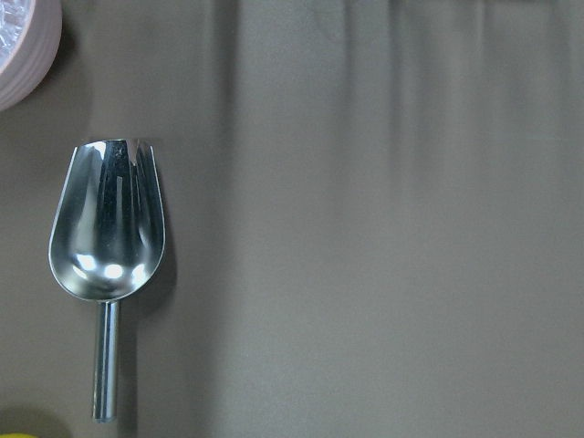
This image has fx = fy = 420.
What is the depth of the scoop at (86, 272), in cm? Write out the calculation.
Actual span: about 7.9 cm
Opposite edges: (49, 262), (141, 287)
Apparent span = sqrt((141 - 49)^2 + (287 - 262)^2) = 95 px
Depth = focal length * actual span / apparent span = 420 * 7.9 / 95 = 34.9 cm
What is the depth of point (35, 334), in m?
0.391
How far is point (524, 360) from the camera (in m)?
0.388
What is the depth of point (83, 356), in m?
0.390
